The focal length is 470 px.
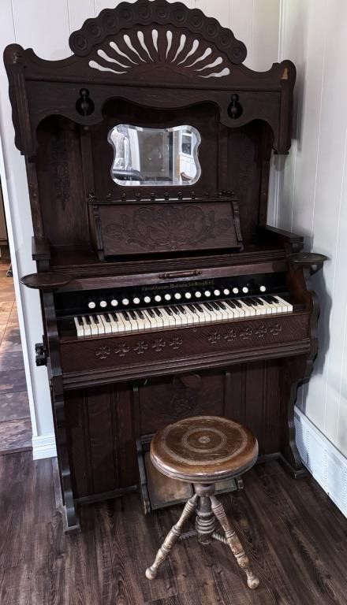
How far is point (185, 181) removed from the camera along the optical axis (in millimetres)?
2141

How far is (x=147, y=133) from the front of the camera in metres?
2.03

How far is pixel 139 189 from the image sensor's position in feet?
6.84

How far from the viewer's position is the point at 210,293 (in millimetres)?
1920

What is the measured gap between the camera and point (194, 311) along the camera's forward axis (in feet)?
5.93

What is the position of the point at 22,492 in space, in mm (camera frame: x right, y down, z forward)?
(-693, 873, 2162)

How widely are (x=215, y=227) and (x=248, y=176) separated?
0.43 meters

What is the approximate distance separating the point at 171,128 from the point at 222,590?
5.98ft

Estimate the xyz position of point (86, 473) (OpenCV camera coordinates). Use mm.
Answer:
(-379, 746, 2051)

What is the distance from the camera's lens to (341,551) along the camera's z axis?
1783mm

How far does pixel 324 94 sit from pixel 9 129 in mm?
1300

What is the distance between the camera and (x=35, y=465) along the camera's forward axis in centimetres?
236

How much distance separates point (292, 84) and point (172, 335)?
3.83 feet

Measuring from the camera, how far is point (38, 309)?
2227mm

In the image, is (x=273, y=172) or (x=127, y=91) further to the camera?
(x=273, y=172)

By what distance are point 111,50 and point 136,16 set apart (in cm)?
15

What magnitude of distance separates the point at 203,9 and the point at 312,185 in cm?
92

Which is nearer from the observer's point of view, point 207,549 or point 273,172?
point 207,549

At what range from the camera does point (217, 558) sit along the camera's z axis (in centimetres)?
176

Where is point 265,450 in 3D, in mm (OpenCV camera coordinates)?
(450, 728, 2309)
